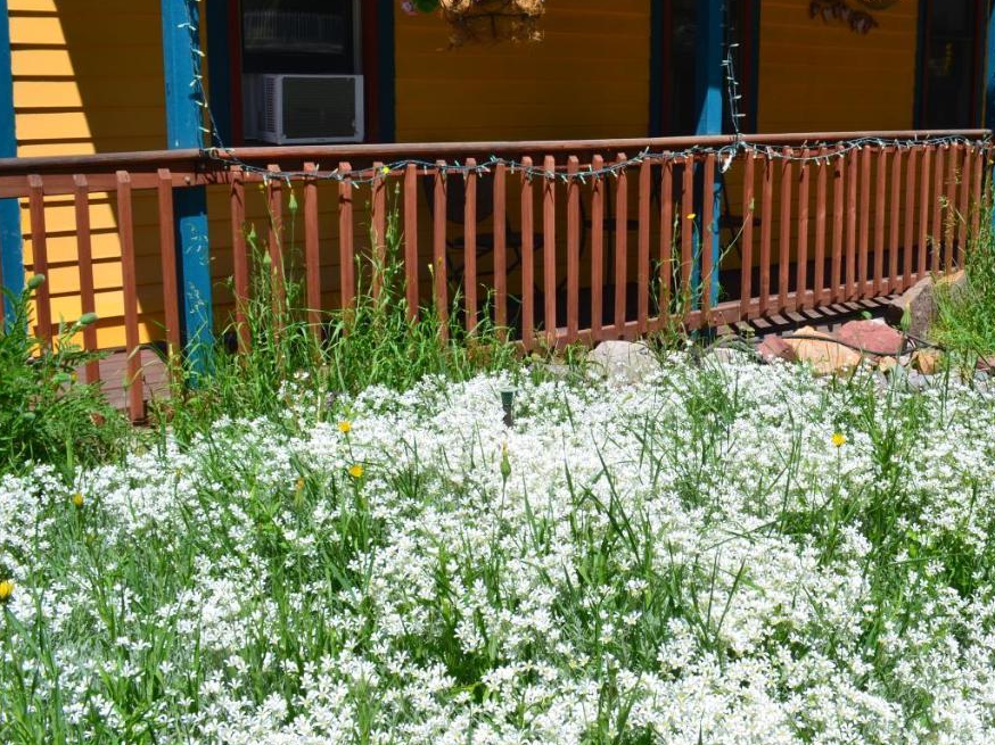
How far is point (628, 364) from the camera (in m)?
6.58
